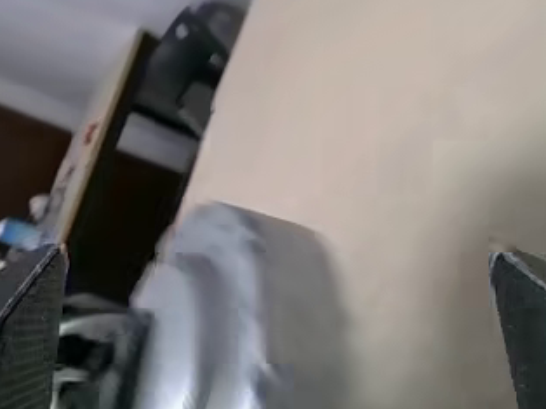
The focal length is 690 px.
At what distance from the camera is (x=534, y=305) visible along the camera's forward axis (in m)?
0.096

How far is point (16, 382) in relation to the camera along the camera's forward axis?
0.258 ft

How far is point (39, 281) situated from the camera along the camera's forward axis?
9.1cm

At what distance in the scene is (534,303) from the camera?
97 millimetres

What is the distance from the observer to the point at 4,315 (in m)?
0.079

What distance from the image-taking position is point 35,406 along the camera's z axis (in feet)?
0.282

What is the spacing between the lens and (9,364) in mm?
77
